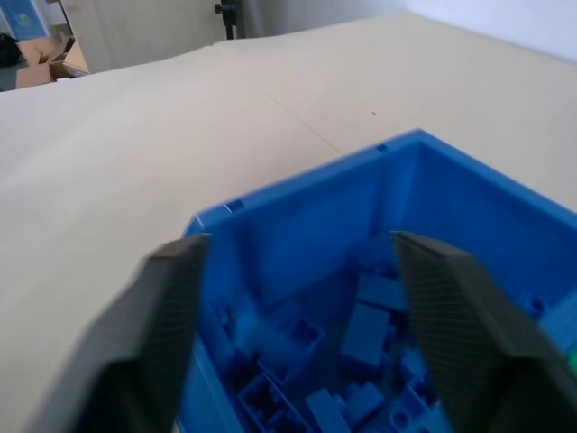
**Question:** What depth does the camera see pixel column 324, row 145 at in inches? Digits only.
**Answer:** 15.1

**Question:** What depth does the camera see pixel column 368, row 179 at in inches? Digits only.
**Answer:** 8.3

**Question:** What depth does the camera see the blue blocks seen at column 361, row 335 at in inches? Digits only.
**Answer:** 7.3

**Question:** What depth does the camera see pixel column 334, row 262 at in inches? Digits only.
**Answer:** 9.1

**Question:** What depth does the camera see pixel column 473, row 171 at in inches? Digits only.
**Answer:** 7.8

